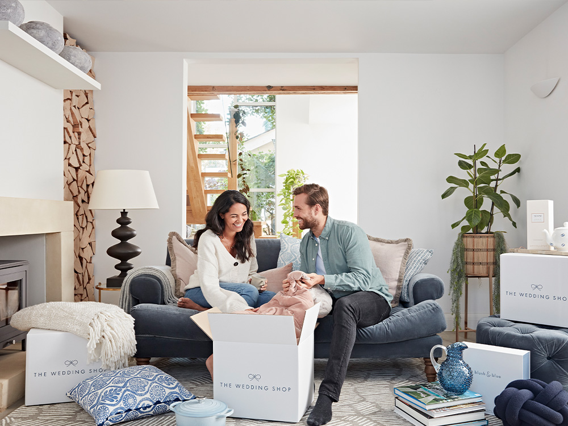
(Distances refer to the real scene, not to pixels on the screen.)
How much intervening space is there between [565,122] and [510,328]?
174 centimetres

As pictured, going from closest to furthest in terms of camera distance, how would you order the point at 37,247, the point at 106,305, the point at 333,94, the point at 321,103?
1. the point at 106,305
2. the point at 37,247
3. the point at 333,94
4. the point at 321,103

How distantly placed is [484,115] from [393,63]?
942 mm

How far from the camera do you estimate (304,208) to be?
8.45 feet

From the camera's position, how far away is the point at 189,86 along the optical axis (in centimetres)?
513

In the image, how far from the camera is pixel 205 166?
682 centimetres

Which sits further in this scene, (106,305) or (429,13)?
(429,13)

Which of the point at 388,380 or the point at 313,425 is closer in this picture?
the point at 313,425

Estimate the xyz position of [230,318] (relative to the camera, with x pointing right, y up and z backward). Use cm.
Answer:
(-22, -44, -191)

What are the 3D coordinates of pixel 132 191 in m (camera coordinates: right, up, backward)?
(-1.14, 0.16, -3.43)

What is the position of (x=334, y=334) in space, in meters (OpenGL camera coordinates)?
(0.24, -0.58, -2.19)

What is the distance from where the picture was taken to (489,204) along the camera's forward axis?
13.4 ft

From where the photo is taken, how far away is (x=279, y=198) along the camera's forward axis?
6930 mm

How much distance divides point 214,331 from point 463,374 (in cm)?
108

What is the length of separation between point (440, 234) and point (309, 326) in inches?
96.1

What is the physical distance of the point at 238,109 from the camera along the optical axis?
22.3ft

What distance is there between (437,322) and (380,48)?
2.51 m

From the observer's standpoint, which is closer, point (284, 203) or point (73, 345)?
point (73, 345)

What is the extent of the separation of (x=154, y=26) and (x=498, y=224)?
3.34 m

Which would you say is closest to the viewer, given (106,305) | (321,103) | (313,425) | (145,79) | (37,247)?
(313,425)

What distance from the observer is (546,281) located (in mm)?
2268

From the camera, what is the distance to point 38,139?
3053mm

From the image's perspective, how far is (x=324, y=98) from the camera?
639cm
